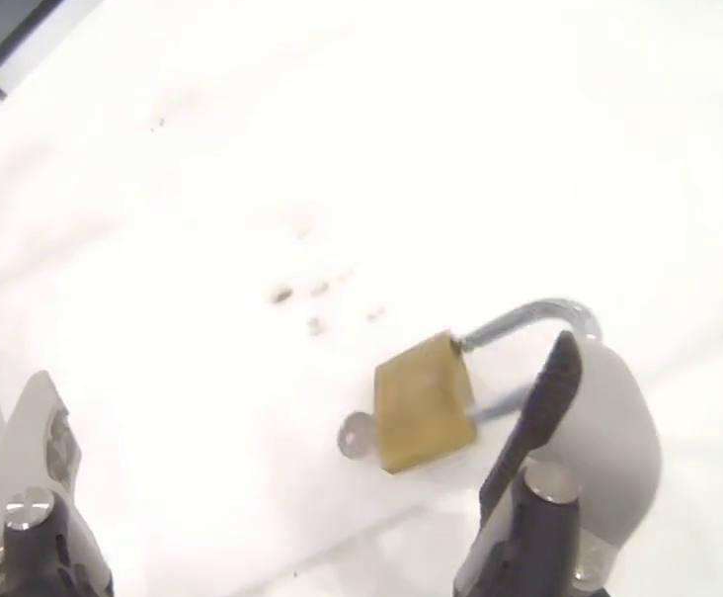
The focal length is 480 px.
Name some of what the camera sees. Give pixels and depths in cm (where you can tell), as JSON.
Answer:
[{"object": "brass lock", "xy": [423, 403]}, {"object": "key", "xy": [356, 436], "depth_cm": 19.0}]

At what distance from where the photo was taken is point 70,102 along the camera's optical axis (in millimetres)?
347

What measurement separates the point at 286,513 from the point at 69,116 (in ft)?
1.083

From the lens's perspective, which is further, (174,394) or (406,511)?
(174,394)

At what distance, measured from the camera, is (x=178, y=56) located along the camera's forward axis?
322 mm

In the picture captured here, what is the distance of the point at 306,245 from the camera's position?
0.233 m

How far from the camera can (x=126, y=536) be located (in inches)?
7.93

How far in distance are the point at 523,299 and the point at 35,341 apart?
273 mm

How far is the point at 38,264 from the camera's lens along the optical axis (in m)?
0.291

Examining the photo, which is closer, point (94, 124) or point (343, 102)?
point (343, 102)

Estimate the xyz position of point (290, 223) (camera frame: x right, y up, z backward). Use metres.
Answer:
(-0.036, 0.037, -0.241)

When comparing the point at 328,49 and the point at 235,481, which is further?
the point at 328,49

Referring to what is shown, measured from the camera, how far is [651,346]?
0.578ft

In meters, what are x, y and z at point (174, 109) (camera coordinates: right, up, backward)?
(-0.119, 0.121, -0.303)

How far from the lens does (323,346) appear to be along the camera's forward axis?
0.210 metres

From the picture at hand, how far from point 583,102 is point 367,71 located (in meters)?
0.106

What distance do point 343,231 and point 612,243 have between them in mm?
111

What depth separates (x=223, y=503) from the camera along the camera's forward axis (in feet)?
0.641
